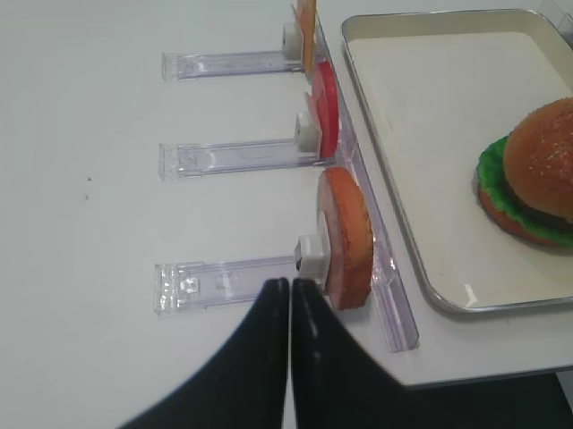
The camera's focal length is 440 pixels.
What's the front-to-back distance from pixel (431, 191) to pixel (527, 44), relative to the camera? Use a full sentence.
Taking pixel (431, 191) as the reference, pixel (527, 44) is farther away by 4.6 inches.

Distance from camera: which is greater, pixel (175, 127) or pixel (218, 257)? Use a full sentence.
Of pixel (175, 127) and pixel (218, 257), the one with the larger depth is pixel (175, 127).

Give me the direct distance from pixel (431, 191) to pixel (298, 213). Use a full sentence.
Between pixel (431, 191) and pixel (298, 213), the distance is 4.7 inches.

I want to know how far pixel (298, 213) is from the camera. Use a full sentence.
The range from the camera to pixel (298, 213) is 15.1 inches.

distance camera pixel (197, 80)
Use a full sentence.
Pixel (197, 80) has a depth from the camera of 19.4 inches.

